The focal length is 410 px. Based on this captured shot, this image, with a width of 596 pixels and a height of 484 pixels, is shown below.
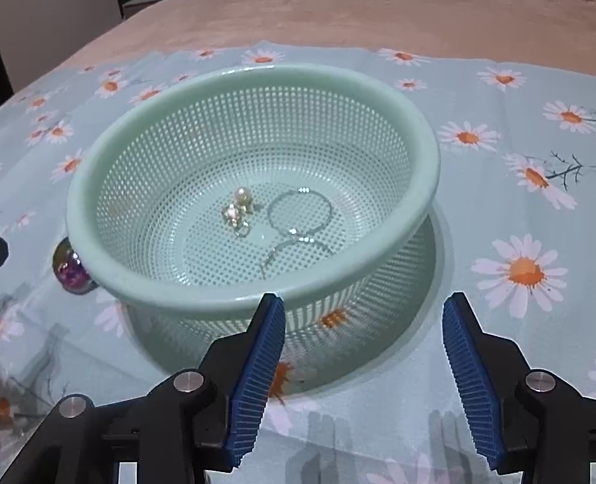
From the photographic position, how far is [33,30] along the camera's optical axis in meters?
1.433

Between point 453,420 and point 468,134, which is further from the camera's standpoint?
point 468,134

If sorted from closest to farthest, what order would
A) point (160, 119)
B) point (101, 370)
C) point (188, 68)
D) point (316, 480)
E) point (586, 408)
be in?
1. point (586, 408)
2. point (316, 480)
3. point (101, 370)
4. point (160, 119)
5. point (188, 68)

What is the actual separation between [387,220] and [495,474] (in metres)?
0.128

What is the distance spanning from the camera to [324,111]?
28.4 centimetres

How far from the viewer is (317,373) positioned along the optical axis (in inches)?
7.91

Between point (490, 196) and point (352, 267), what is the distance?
0.539 ft

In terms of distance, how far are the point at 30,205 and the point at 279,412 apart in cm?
31.5

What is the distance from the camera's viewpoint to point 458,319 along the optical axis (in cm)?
10.3

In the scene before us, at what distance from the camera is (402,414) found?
0.584 feet

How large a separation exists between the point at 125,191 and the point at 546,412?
25.5 centimetres

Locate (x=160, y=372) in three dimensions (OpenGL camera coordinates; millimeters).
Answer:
(-78, -73, -211)

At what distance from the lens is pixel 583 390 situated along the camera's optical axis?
0.159 m

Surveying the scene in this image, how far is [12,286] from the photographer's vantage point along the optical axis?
27.1cm

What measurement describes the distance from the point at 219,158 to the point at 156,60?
392 millimetres

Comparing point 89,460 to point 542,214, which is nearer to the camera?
point 89,460

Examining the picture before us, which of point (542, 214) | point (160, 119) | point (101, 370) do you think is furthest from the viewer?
point (160, 119)

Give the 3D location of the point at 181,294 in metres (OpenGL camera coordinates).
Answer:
(-0.045, -0.020, -0.151)

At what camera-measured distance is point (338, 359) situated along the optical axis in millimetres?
205

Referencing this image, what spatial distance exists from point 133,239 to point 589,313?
0.920ft

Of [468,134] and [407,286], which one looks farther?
[468,134]

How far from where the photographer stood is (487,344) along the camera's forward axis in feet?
0.292

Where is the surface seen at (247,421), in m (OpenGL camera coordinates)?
(-0.012, -0.039, -0.082)
